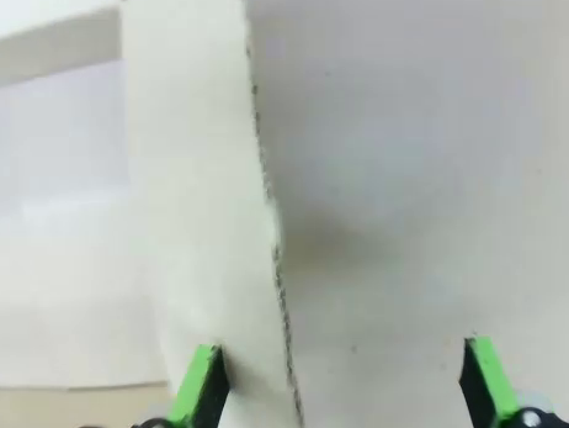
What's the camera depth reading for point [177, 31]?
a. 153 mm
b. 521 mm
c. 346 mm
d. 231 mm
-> a
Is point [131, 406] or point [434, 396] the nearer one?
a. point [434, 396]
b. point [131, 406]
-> b
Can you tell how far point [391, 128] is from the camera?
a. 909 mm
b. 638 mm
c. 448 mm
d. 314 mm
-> d
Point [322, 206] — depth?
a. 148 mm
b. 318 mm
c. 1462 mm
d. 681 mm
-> b
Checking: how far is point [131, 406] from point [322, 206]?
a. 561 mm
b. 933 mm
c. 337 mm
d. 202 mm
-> d
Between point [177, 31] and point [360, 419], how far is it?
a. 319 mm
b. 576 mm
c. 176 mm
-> a
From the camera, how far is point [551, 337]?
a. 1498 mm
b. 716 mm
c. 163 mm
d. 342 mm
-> d
